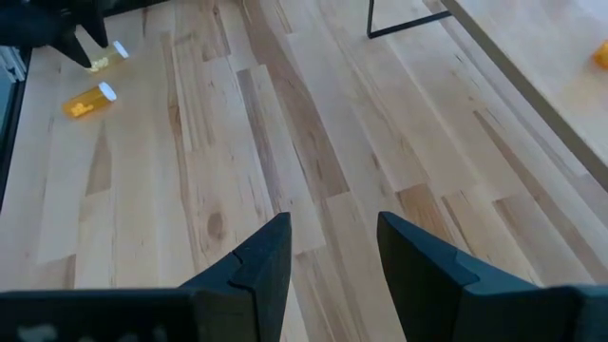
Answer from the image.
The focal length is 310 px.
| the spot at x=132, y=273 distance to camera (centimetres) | 31.7 |
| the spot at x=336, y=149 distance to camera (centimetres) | 36.8 |
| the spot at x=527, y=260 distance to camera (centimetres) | 29.6 |
